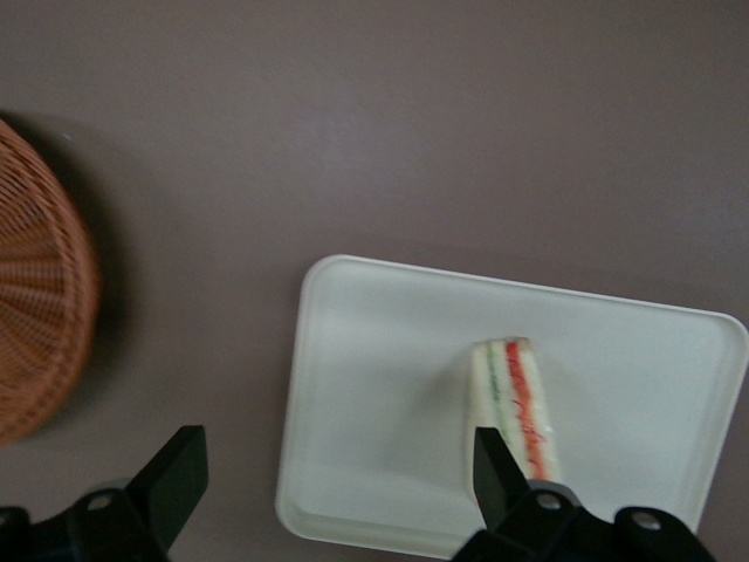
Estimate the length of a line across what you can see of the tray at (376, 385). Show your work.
Physical span ≈ 38.3 cm
Opposite edges: (289, 391), (717, 457)
Apparent span = √((717 - 289)² + (457 - 391)²) = 433 px
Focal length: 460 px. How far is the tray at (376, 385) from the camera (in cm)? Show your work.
Distance = focal length · physical span / apparent span = 460 · 38.3 / 433 = 40.7 cm
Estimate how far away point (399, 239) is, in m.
0.378
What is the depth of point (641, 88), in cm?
35.3
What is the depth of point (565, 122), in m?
0.359
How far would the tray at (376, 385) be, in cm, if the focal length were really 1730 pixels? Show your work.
Distance = focal length · physical span / apparent span = 1730 · 38.3 / 433 = 153.0 cm
